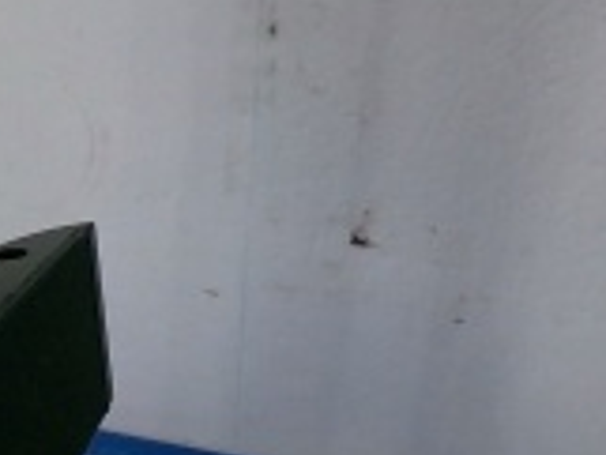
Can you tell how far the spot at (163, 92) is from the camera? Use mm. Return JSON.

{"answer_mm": 290}

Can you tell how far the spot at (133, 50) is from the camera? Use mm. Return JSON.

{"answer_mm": 292}

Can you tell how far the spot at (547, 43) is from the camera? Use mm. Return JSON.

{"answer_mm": 251}

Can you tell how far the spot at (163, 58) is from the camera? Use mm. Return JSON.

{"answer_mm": 289}

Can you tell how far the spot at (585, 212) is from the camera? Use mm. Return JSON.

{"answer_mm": 254}

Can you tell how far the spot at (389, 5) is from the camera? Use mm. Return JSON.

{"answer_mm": 264}

